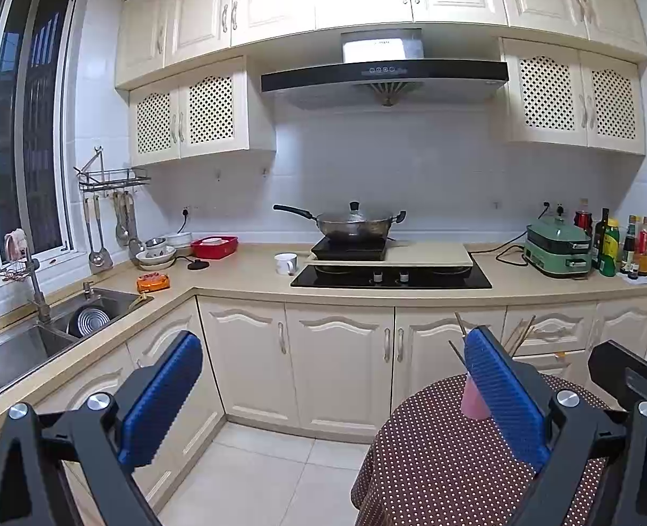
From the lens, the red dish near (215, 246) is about 1.63 m away.
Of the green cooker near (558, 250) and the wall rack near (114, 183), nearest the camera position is the green cooker.
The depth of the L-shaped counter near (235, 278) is 1.35 m.
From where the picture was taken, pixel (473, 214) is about 1.46 m away.
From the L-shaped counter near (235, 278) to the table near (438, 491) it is 1.12 m.
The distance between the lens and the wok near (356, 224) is 1.24 m.
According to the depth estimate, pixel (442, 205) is 1.49 m from the camera.
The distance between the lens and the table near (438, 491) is 0.44 m.
